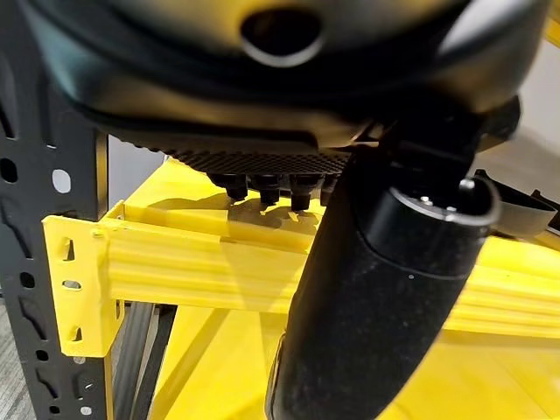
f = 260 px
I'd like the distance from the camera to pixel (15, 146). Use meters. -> Approximately 0.123 m.
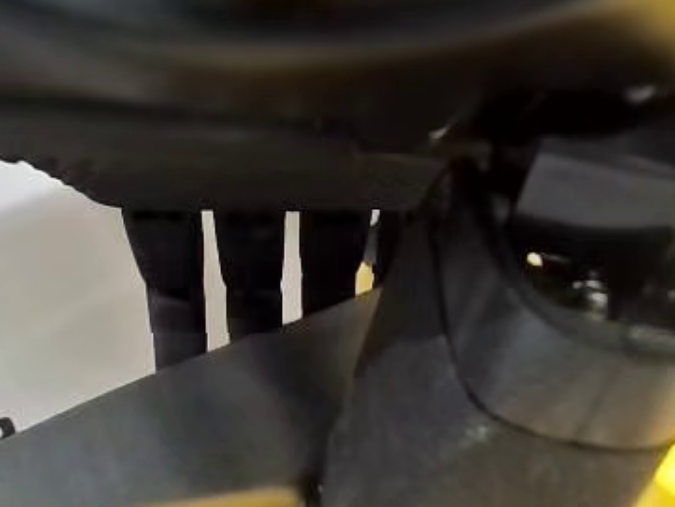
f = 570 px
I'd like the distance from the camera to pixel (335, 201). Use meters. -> Approximately 0.078 m.
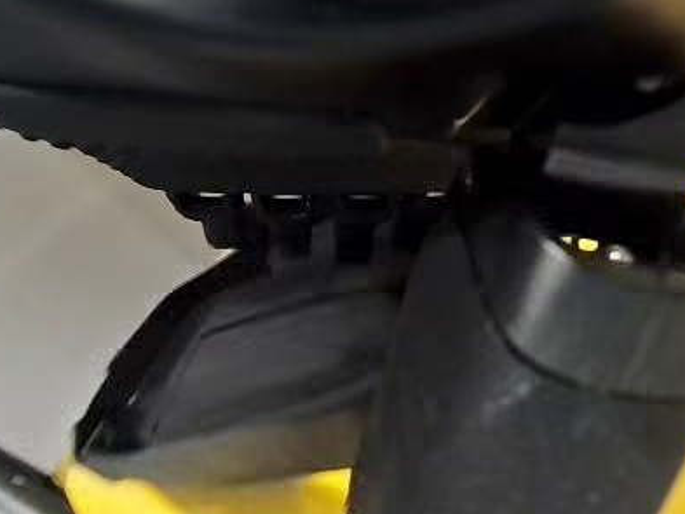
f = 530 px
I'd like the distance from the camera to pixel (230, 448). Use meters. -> Approximately 0.102 m.
